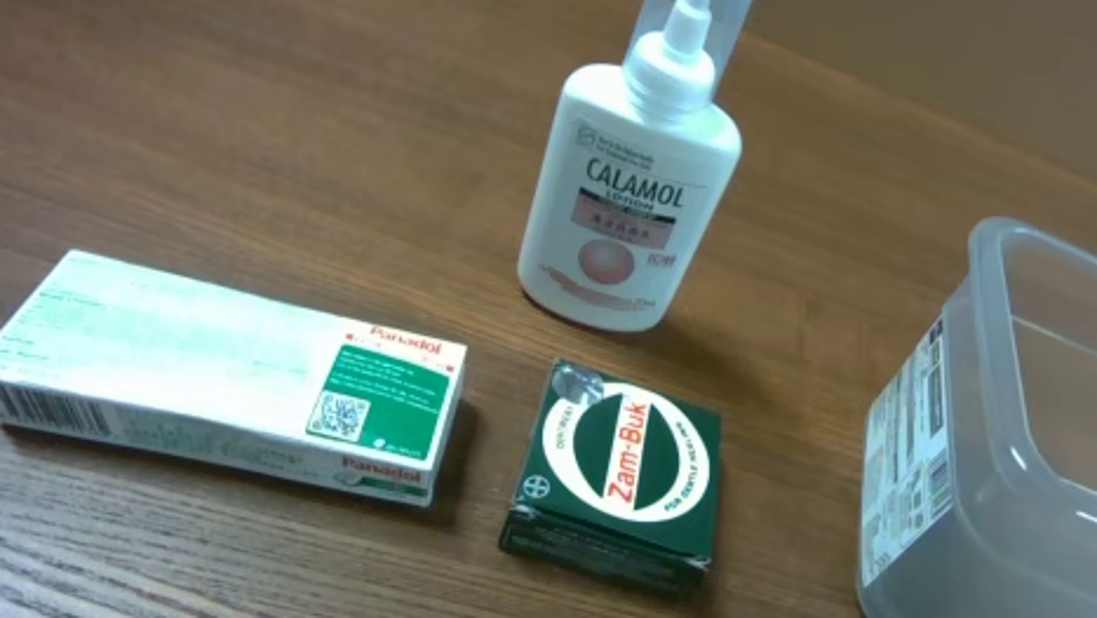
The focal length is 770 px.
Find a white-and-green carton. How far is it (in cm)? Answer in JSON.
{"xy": [149, 360], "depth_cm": 20.8}
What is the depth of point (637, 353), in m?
0.31
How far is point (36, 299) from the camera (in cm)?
21.0
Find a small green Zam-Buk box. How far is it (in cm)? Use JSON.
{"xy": [618, 489], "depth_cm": 23.2}
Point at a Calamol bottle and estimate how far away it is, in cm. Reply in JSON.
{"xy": [644, 144], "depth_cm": 24.3}
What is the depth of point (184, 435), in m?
0.21
